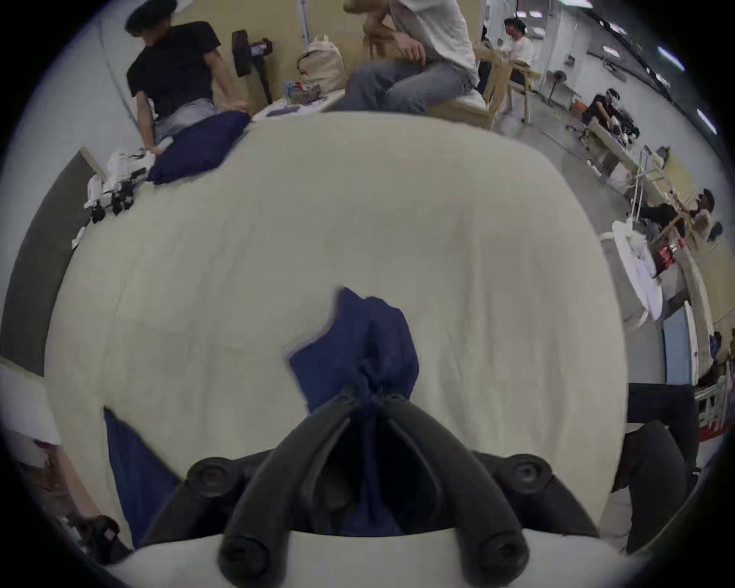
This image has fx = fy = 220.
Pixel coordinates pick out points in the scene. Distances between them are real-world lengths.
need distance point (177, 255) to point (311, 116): ~46.9 cm
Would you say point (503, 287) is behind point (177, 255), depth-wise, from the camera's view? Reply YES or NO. NO
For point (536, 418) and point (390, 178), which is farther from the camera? point (390, 178)
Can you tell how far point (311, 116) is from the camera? ~43.5 cm
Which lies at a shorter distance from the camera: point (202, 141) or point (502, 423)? point (502, 423)
